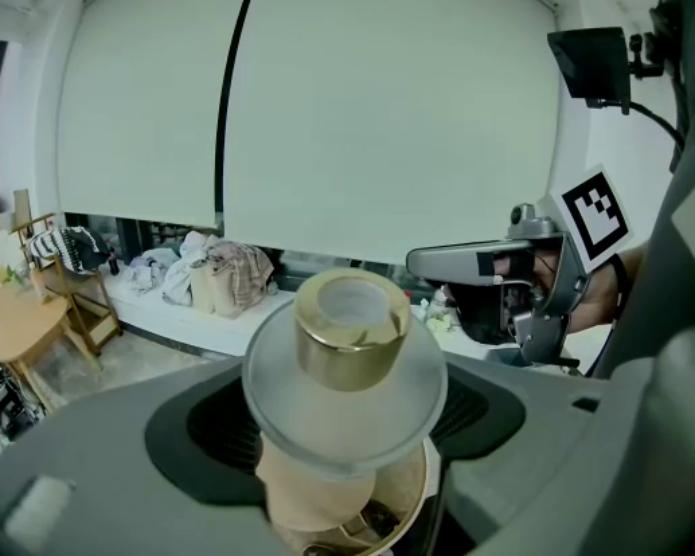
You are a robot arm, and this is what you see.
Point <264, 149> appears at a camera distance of 74.9 cm.
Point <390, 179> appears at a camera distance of 83.2 cm.
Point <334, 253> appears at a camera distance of 98.8 cm.
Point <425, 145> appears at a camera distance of 76.2 cm.
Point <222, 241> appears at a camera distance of 90.3 cm.
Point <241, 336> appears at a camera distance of 96.5 cm.
